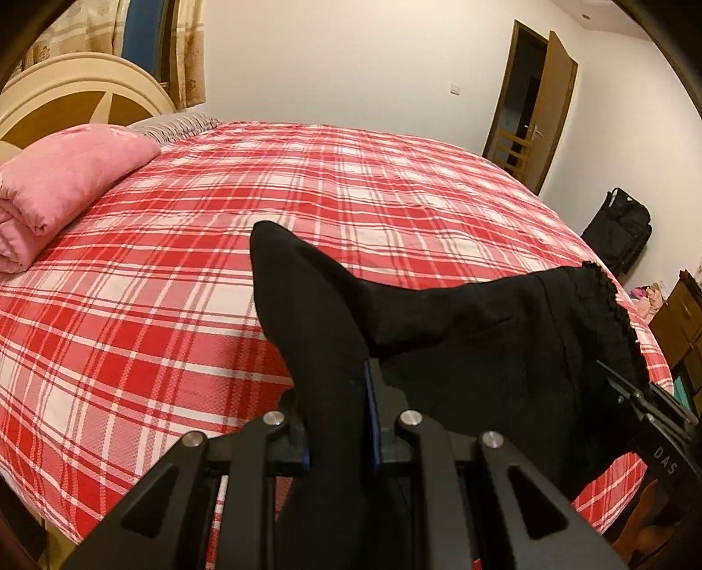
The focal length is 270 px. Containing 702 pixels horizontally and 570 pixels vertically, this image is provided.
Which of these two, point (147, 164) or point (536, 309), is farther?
point (147, 164)

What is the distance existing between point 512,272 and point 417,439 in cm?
42.1

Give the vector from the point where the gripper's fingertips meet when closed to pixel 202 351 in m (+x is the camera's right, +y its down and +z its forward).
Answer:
(-0.127, 0.012, 0.085)

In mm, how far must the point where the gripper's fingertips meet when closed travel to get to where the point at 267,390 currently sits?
102

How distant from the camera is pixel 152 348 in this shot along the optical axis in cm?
20.4

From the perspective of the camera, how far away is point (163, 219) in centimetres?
36.7

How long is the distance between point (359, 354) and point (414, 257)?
296mm

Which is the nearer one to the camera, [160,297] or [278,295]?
[278,295]

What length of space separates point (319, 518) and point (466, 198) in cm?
69.3

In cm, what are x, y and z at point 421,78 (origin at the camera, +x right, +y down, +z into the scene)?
(64.2, -180.5, 157.6)

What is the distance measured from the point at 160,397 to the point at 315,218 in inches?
13.28

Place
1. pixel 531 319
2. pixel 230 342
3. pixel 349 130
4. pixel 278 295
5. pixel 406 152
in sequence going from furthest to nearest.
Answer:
1. pixel 349 130
2. pixel 406 152
3. pixel 230 342
4. pixel 531 319
5. pixel 278 295

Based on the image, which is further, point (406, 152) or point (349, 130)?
point (349, 130)

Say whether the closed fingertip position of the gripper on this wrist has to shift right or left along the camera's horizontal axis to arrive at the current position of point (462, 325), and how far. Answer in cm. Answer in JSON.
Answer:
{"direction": "right", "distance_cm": 6.8}

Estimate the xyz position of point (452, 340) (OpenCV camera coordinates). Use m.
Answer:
(0.061, 0.023, 0.140)

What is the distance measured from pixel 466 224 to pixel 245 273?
0.415 meters

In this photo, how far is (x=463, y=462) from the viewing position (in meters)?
0.060

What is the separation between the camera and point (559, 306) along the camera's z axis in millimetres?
135

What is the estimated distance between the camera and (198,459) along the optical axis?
0.056 metres

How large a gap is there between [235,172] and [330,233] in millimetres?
328

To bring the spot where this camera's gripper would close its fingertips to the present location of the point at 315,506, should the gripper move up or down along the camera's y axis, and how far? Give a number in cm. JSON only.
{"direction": "down", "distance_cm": 3.7}

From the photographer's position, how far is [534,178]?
2.145 m

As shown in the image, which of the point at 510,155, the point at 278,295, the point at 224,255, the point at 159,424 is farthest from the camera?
the point at 510,155

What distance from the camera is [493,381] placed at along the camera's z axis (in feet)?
0.416

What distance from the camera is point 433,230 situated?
1.461 ft

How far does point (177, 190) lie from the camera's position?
0.448 metres

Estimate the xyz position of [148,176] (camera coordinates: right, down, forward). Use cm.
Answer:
(-50.1, -31.6, 50.0)
